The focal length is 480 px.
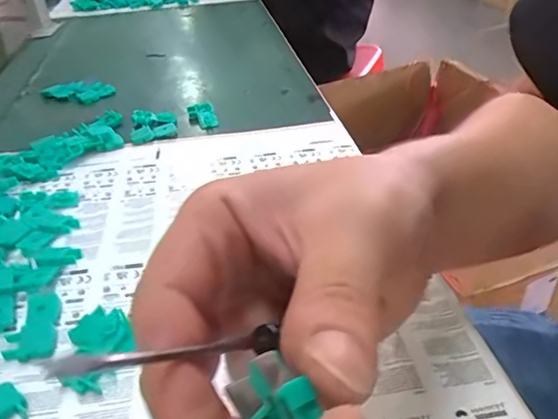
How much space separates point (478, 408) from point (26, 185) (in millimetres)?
358

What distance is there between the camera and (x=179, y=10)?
0.92 m

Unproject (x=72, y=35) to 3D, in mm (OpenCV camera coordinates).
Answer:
(-348, -294, 812)

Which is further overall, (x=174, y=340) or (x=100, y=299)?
(x=100, y=299)

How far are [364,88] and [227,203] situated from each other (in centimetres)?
94.6

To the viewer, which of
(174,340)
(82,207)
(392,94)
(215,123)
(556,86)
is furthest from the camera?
(392,94)

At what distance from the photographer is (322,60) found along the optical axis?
1118mm

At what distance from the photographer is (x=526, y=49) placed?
321 millimetres

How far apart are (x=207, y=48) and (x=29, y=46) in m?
0.29

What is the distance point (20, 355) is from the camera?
0.826 ft

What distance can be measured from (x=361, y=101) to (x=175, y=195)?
2.447ft

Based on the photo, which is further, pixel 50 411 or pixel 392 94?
pixel 392 94

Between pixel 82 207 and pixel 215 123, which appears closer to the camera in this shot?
pixel 82 207

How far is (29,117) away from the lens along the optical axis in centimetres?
52.9

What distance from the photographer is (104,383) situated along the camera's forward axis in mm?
240

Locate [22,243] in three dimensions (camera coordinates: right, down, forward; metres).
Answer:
(-0.174, 0.023, 0.324)

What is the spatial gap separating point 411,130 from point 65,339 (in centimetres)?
94.6

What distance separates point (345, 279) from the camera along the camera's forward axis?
0.383 ft

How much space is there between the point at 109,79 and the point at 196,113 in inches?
15.17

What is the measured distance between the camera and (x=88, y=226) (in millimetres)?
350

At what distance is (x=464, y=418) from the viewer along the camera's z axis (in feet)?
0.72

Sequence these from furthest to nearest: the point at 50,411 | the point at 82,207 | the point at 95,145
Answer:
1. the point at 95,145
2. the point at 82,207
3. the point at 50,411

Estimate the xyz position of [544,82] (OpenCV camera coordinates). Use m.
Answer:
(0.178, -0.085, 0.328)
